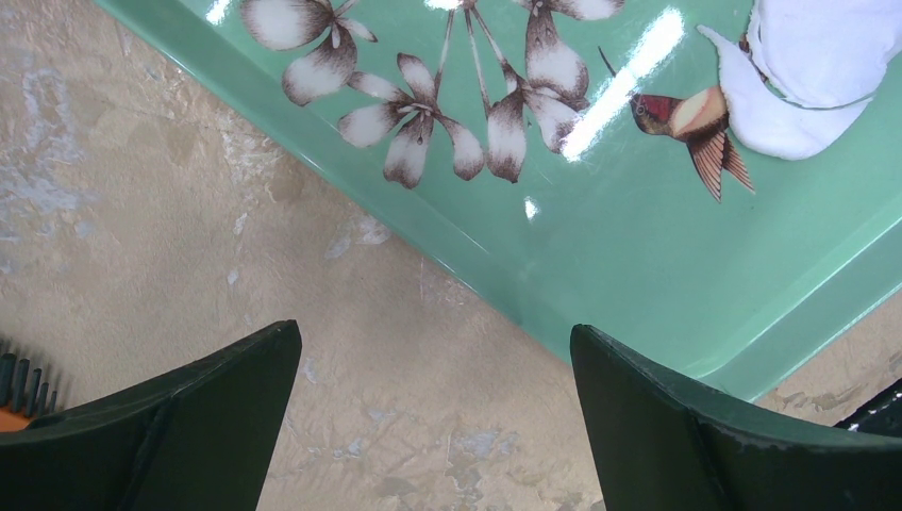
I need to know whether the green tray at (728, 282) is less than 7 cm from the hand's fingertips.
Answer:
Nope.
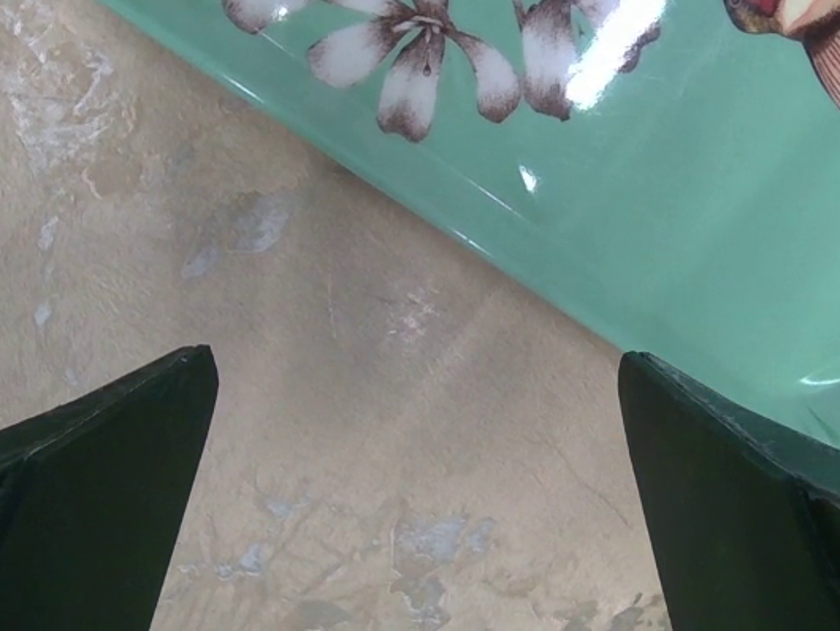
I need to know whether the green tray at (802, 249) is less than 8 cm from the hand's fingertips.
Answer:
Nope.
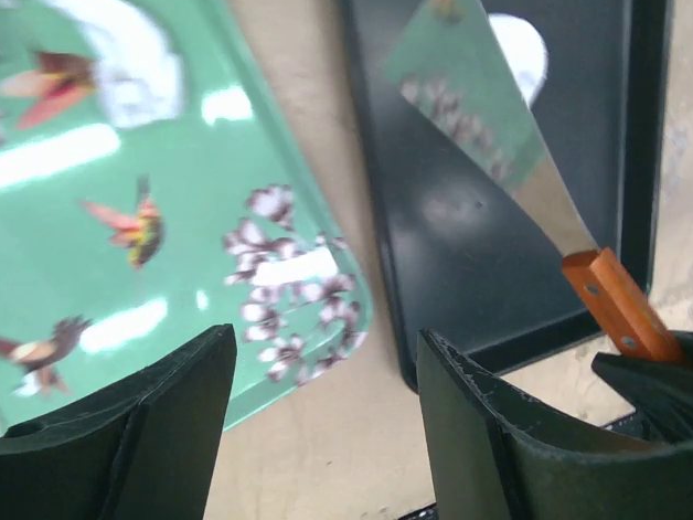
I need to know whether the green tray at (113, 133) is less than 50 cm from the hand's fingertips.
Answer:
Yep.
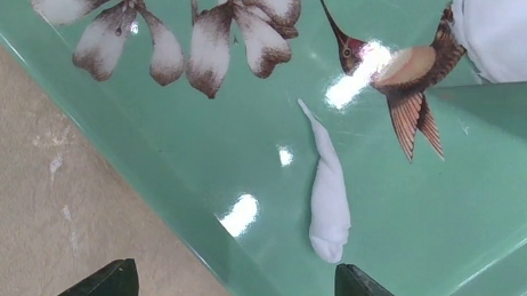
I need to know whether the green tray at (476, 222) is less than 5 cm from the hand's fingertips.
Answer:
Nope.
